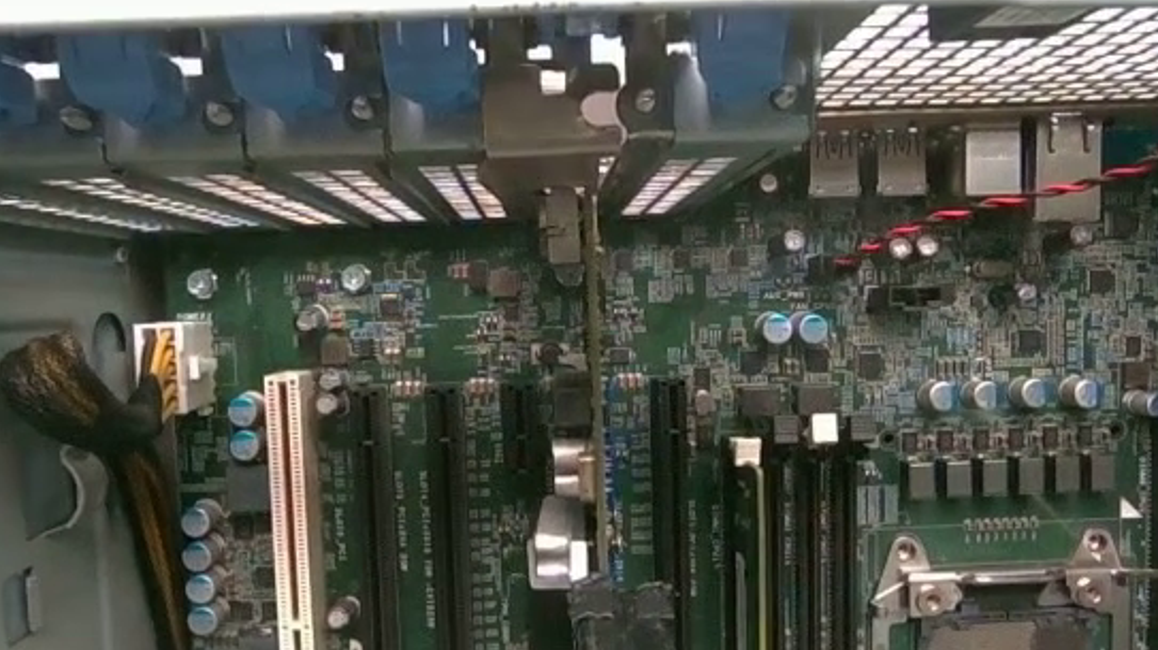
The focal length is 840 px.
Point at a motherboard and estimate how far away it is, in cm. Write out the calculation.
Position in the image: (877, 463)
Edge pixels: (182, 500), (1151, 465)
Size in the image = sqrt((1151 - 182)^2 + (500 - 465)^2) = 970 px
True size: about 27.4 cm
Depth = focal length * true size / size in the image = 840 * 27.4 / 970 = 23.7 cm
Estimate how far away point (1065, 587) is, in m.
0.237
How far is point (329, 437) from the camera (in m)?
0.229
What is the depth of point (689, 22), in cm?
11.4
